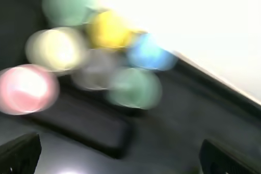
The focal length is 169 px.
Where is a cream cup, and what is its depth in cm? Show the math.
Position in the image: (54, 49)
Endpoints: (53, 28), (60, 71)
Size in the image = √((60 - 53)² + (71 - 28)²) = 44 px
Physical size ≈ 7.6 cm
Depth = focal length · physical size / size in the image = 169 · 7.6 / 44 = 29.2 cm
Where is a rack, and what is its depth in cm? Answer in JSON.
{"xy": [89, 122], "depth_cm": 37.0}
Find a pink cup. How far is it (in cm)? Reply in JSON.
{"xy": [24, 89], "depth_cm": 27.0}
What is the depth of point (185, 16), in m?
0.298
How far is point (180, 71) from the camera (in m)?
0.436
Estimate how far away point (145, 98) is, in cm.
33.1
